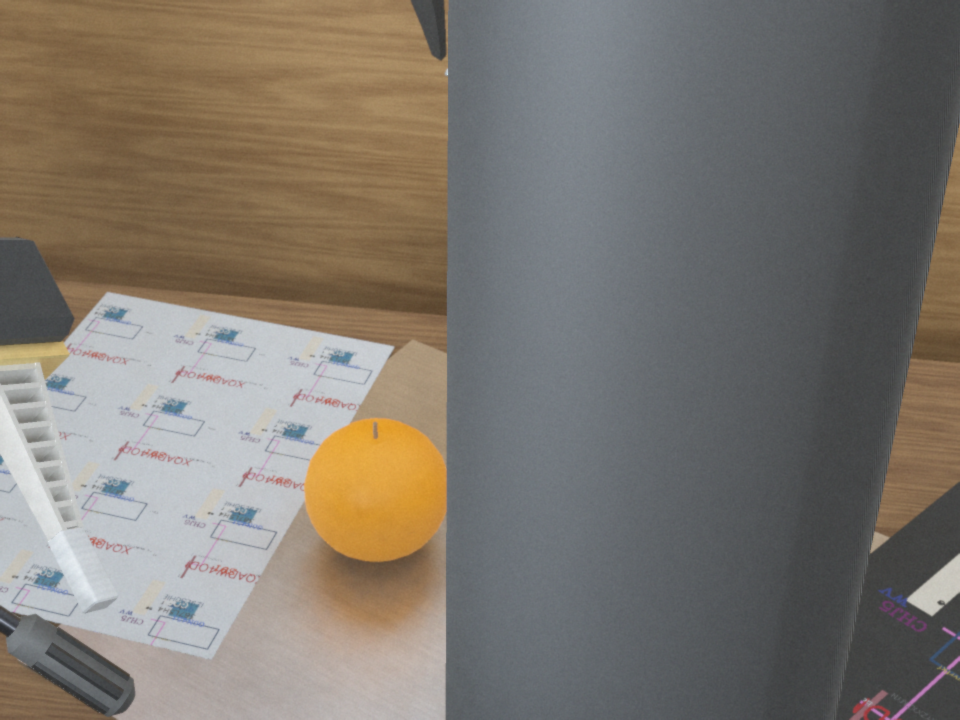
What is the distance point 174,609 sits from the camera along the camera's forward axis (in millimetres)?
933

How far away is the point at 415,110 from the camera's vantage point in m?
1.263

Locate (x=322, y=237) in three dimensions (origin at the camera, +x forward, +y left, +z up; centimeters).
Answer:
(134.1, 12.4, 9.6)

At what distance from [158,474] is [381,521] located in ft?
0.574

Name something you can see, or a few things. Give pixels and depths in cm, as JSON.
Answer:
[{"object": "screwdriver", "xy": [68, 663], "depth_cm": 47.7}]

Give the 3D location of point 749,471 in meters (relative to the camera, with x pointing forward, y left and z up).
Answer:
(0.270, -0.043, -0.018)

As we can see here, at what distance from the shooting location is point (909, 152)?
0.807 ft

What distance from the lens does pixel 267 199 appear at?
4.354 ft

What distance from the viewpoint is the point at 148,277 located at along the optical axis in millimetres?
1388

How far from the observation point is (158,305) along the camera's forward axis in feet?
3.833

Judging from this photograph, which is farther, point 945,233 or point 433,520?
point 945,233

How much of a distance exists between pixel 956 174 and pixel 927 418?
9.20 inches

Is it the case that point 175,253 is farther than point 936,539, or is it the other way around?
point 175,253

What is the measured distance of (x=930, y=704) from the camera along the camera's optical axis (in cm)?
86.8

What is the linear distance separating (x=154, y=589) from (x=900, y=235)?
0.746m

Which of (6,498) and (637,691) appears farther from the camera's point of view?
(6,498)

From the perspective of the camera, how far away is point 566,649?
0.298m
